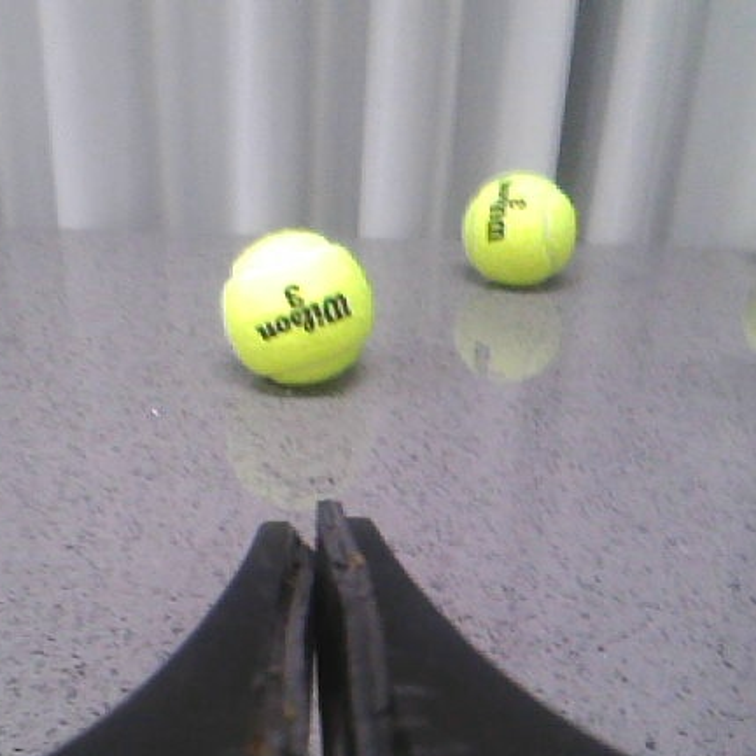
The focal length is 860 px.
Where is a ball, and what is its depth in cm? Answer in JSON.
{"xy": [296, 301], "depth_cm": 36.2}
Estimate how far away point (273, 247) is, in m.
0.375
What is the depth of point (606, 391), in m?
0.400
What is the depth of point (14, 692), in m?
0.216
